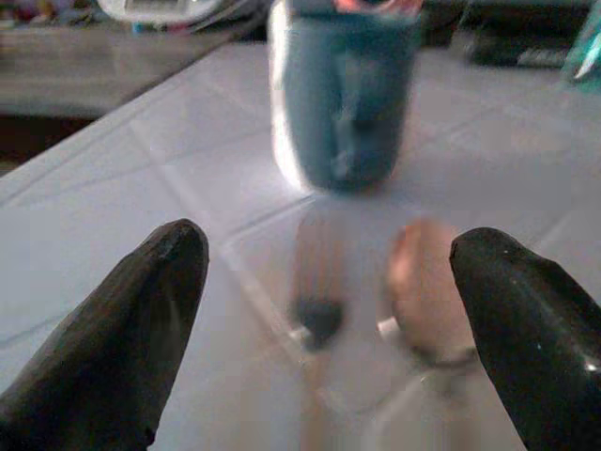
[request] Quick one: point (351, 193) or the spoon at pixel (423, 283), which is farther out from the camera?
[reply] point (351, 193)
[request] distance from camera to point (536, 321) in centimetres? No need to be exact.
[reply] approximately 7 centimetres
[request] What is the range offset of point (368, 147) behind point (556, 320) in centimetres? No need to be exact.
[reply] approximately 12 centimetres
[request] Check: point (126, 97) nearer than 30 centimetres to camera?
[reply] no
[request] Judge whether point (377, 137) lies more than 11 centimetres away from the camera.
[reply] yes
[request] Is point (268, 279) less than 22 centimetres out from the lens?
[reply] yes
